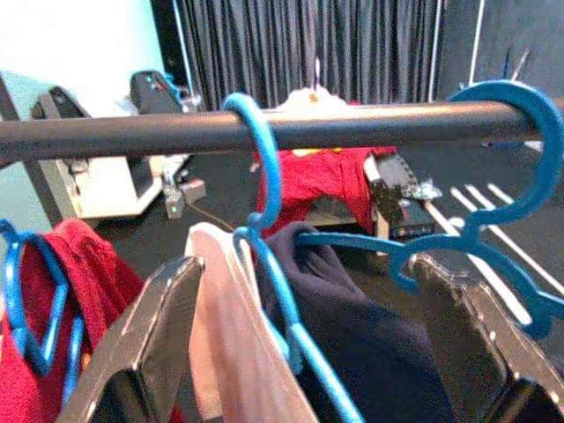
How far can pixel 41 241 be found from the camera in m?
0.223

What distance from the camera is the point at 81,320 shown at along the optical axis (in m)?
0.241

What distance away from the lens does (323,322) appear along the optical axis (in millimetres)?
196

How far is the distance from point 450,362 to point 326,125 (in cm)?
9.7

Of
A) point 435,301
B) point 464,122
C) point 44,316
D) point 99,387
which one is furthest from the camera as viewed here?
point 44,316

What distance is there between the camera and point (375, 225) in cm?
153.1

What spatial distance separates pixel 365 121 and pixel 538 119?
2.70 inches

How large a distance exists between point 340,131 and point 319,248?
4.81 inches

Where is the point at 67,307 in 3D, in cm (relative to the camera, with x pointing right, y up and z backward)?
(-14.5, -6.5, -23.9)

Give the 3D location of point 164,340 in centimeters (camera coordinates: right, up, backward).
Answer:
(-2.6, -2.8, -7.7)

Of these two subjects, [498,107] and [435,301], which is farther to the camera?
[498,107]

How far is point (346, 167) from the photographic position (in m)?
1.276

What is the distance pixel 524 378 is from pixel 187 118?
0.139 metres

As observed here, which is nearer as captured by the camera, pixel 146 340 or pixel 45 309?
pixel 146 340

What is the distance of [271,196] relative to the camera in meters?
0.149

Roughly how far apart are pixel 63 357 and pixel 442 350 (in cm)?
22.4

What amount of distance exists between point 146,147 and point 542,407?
0.151m

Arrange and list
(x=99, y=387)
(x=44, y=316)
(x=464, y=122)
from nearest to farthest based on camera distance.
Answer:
(x=99, y=387)
(x=464, y=122)
(x=44, y=316)

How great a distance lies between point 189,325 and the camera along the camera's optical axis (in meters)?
0.092

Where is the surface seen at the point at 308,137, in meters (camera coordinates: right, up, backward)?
(0.010, 0.030, -0.148)

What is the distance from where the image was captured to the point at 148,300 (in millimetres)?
82

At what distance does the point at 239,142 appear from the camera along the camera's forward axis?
0.152 m
